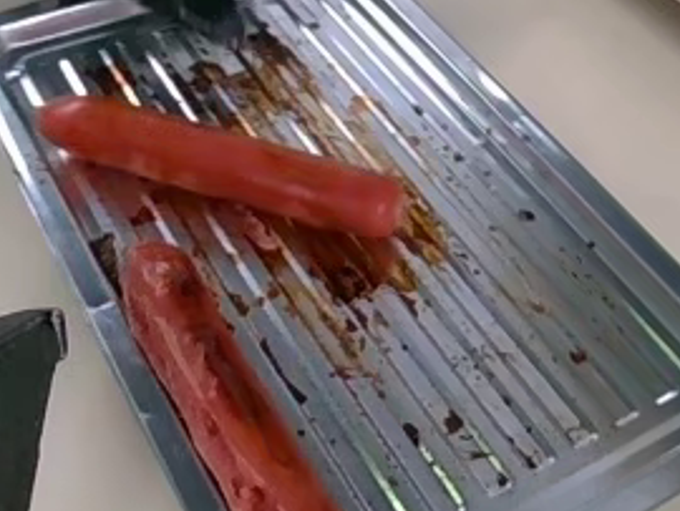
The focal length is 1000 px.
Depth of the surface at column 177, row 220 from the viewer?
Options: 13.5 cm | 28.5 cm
28.5 cm
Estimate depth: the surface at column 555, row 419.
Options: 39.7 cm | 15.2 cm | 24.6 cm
24.6 cm
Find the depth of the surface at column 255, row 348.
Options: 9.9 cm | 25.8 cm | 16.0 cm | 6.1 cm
25.8 cm
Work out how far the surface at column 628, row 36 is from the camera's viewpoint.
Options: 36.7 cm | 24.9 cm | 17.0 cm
36.7 cm
